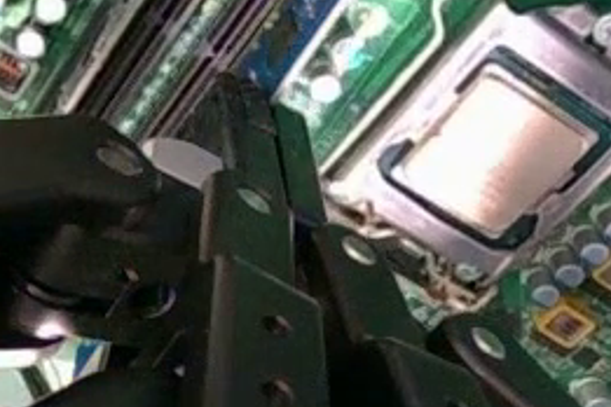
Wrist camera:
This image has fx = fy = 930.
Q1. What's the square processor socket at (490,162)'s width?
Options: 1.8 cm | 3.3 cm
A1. 3.3 cm

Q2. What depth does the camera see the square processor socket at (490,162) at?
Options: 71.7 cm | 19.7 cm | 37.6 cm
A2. 19.7 cm

